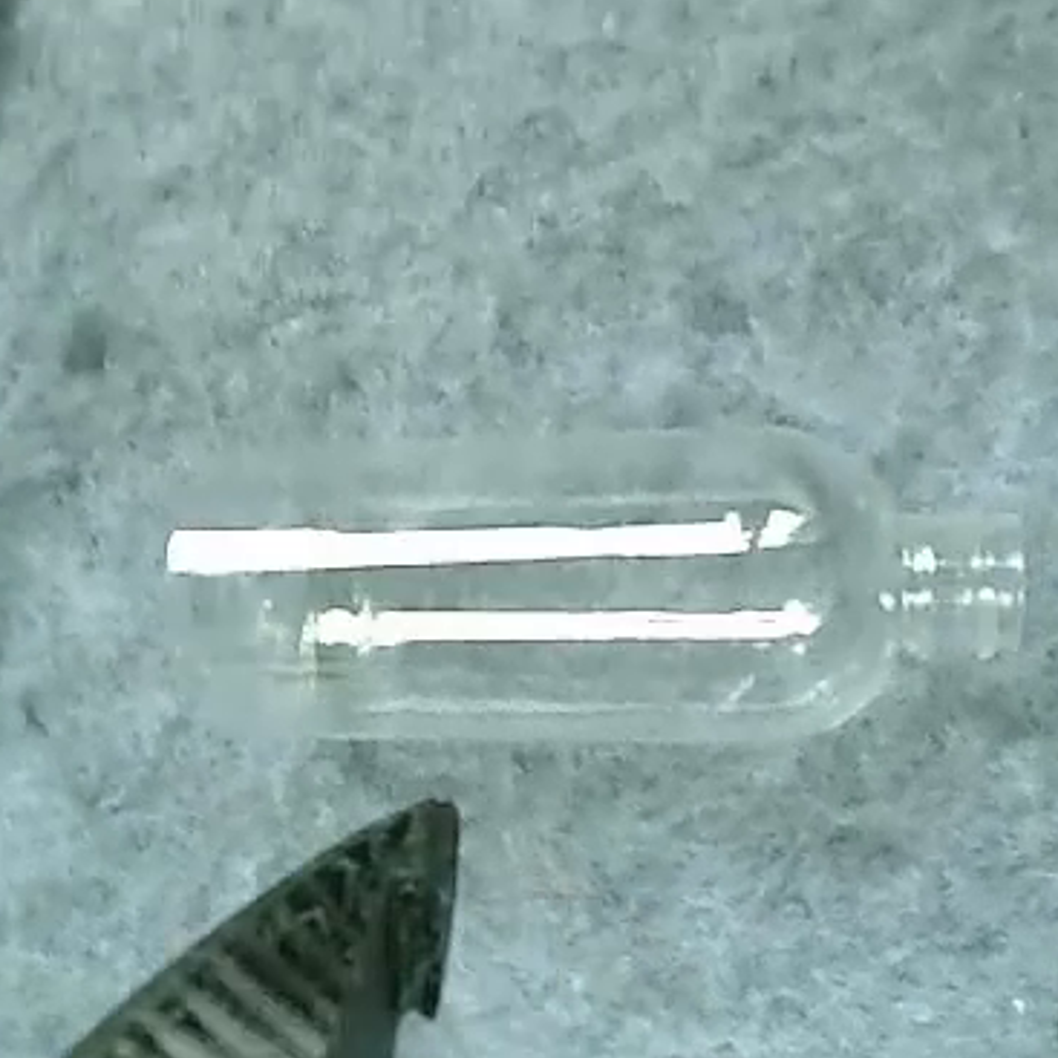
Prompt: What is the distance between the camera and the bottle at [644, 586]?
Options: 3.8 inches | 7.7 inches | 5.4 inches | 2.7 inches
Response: 7.7 inches

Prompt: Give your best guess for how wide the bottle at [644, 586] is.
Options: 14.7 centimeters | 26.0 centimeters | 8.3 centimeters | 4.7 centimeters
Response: 4.7 centimeters

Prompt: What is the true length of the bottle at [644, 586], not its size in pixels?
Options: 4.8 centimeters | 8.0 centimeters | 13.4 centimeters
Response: 13.4 centimeters

